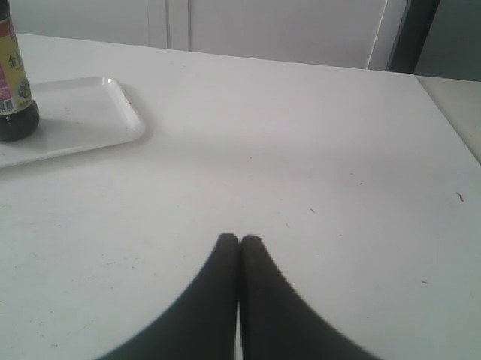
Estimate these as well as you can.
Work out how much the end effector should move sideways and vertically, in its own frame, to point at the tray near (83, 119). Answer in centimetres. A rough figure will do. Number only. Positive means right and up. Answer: (-19, -4)
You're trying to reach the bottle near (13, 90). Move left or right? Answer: left
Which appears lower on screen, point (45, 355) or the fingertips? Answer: point (45, 355)
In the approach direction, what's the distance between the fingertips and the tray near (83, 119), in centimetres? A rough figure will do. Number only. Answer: 36
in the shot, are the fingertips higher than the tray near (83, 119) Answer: no
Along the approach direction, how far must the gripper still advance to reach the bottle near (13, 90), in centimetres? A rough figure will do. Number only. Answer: 30
